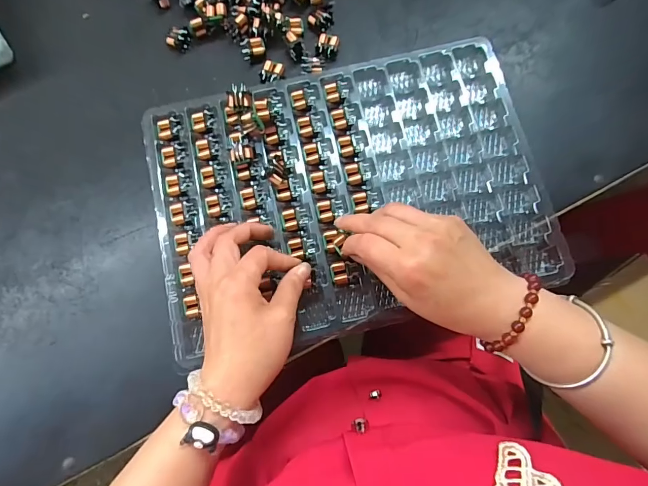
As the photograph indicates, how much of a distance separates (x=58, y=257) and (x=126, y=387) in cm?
13.6

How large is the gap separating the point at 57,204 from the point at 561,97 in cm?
49.8

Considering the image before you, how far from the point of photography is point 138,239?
34.0 centimetres

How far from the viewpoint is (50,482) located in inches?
11.99

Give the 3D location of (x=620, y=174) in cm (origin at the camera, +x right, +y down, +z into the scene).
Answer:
(27.3, -6.3, 34.6)

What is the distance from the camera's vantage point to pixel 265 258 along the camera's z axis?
0.281 m

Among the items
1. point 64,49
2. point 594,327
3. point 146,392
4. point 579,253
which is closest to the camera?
point 594,327

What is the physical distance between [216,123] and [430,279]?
0.799 feet

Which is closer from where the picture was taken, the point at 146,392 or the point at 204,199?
the point at 146,392

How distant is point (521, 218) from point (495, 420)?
0.171 m

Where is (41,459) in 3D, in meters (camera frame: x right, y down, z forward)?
(-0.232, 0.178, 0.309)

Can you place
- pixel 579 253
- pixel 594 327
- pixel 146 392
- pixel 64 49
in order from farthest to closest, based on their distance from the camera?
pixel 579 253 > pixel 64 49 > pixel 146 392 > pixel 594 327

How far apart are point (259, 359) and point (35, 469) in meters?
0.228

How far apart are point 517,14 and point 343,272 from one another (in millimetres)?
324

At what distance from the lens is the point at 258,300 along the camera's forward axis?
260mm

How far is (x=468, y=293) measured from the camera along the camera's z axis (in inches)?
9.64

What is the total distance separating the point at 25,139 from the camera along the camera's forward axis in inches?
14.49

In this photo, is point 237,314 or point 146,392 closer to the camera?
point 237,314

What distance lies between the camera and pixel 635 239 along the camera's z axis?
0.771m

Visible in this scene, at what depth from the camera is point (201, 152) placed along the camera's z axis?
34.6 centimetres

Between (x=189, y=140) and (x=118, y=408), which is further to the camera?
(x=189, y=140)

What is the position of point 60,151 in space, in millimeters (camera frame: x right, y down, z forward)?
(-257, -89, 366)

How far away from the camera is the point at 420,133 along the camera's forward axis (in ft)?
1.176
